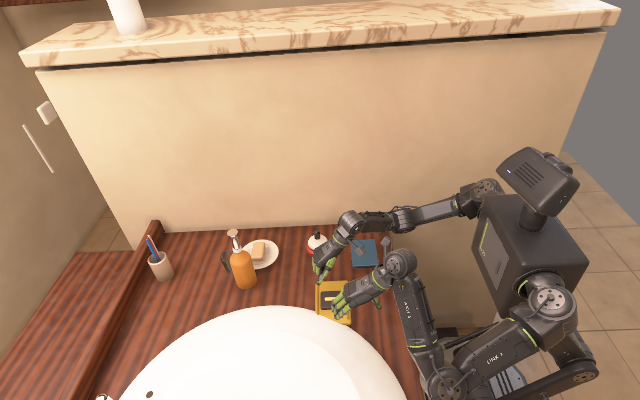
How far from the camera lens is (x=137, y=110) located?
1.284m

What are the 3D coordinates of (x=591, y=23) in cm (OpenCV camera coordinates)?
(78.5, -51.0, 107.8)

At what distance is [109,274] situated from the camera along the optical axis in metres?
1.544

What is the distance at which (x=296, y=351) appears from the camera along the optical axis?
43.49 inches

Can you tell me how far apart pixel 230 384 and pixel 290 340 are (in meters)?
0.205

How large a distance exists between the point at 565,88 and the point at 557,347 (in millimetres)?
854

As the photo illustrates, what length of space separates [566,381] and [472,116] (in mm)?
973

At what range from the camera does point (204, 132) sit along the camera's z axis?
4.391 feet

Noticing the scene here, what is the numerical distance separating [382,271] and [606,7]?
3.287ft

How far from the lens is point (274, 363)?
42.54 inches

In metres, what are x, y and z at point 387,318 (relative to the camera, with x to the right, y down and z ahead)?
(0.226, 0.396, 1.247)

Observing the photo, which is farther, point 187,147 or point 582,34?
point 187,147

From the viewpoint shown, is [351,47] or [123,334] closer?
[351,47]

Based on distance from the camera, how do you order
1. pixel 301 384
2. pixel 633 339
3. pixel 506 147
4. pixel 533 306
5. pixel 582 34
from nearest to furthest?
1. pixel 533 306
2. pixel 301 384
3. pixel 582 34
4. pixel 506 147
5. pixel 633 339

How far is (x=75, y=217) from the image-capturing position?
2.862 meters

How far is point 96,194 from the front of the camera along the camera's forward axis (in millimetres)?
3129

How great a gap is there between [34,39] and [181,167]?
1897 mm

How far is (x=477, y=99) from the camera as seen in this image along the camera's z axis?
4.136 ft

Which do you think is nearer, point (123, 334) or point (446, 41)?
point (446, 41)

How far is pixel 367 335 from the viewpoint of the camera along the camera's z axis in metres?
1.204

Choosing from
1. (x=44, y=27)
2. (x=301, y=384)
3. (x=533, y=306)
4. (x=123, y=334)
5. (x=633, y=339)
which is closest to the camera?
(x=533, y=306)

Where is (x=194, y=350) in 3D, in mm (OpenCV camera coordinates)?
(-385, 462, 1144)

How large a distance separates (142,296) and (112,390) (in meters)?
0.344
